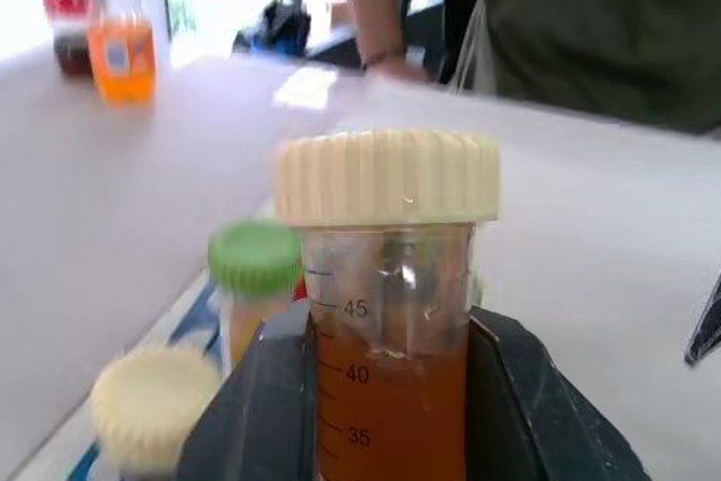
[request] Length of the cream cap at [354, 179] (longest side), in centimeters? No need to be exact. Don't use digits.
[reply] three centimetres
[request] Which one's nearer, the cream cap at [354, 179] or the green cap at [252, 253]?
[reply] the cream cap
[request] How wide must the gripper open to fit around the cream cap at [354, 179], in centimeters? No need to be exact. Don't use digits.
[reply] one centimetre
